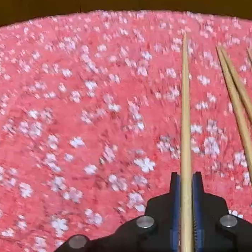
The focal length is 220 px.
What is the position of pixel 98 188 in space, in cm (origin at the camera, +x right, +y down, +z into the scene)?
(-2.0, 4.1, 14.3)

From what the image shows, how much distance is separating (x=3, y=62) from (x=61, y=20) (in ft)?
0.386

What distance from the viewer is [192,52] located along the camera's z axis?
0.232 m

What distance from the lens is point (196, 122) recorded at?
0.169 m

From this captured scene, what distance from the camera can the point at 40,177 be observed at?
153 mm

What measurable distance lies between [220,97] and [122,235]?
15.8 cm

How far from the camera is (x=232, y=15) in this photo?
114.7 cm

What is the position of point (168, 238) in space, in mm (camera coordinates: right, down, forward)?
(12, 38, 66)

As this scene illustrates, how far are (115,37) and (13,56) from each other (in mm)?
149

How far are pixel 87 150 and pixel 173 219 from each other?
0.101 meters

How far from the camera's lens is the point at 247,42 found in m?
0.242

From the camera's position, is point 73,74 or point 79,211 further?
point 73,74

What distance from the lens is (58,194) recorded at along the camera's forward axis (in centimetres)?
14.3

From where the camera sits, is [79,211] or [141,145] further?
[141,145]

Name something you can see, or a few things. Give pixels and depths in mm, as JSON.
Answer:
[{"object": "pink cloth", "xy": [44, 125], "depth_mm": 184}]

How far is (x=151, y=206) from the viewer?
8.7 cm

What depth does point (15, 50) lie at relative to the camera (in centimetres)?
28.2
